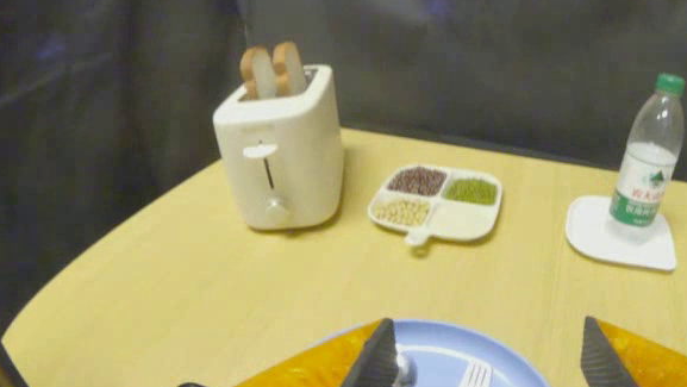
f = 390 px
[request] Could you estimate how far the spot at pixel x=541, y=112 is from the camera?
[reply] About 22.9 inches
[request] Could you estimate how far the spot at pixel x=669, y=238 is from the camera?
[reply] About 13.5 inches
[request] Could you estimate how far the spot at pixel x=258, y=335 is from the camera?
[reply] About 14.1 inches
